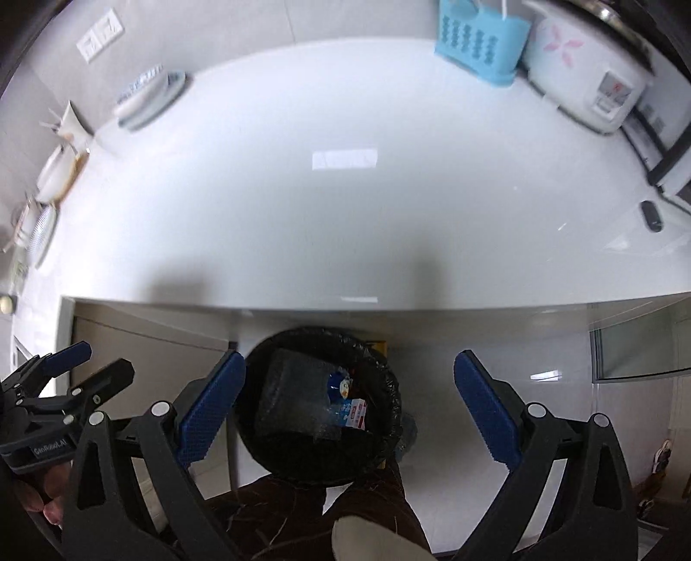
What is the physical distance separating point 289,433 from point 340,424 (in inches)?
4.38

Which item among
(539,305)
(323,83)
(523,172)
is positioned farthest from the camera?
(323,83)

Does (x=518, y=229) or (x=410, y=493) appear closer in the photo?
(x=518, y=229)

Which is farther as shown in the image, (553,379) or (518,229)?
(553,379)

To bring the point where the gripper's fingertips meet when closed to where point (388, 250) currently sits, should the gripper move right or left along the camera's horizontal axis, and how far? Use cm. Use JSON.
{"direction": "right", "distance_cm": 3.1}

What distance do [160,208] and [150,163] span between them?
0.127 m

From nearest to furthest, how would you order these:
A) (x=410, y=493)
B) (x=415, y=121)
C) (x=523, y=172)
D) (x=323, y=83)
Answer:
(x=523, y=172)
(x=415, y=121)
(x=323, y=83)
(x=410, y=493)

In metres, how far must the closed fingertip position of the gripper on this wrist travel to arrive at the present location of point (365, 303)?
0.089

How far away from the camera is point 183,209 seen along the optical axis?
0.871 ft

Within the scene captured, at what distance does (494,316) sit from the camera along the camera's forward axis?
20.9 centimetres

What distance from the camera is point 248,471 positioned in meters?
0.882

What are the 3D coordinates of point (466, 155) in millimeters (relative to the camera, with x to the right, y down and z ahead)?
(128, -141, 255)

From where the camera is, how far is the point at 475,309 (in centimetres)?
20.6

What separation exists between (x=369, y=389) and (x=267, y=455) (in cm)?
23.8

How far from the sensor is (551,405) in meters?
0.851

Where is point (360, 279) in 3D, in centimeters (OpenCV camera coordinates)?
(0.7, -0.1, 22.2)

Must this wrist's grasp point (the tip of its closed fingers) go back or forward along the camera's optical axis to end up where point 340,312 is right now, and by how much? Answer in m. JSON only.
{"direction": "forward", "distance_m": 0.089}

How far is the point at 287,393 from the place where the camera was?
44.8 cm

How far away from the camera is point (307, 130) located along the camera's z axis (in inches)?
11.16

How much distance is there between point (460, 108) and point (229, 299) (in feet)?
1.192

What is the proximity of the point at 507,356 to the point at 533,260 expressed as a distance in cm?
92.7

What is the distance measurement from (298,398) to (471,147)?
51.0 centimetres

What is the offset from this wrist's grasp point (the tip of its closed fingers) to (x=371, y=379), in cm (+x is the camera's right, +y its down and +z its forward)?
(3.5, 14.3, 33.5)

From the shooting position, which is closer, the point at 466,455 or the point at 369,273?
the point at 369,273

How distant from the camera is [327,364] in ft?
1.796

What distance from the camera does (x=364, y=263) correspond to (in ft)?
0.740

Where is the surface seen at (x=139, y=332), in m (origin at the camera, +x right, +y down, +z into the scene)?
(-0.533, 0.129, 0.500)
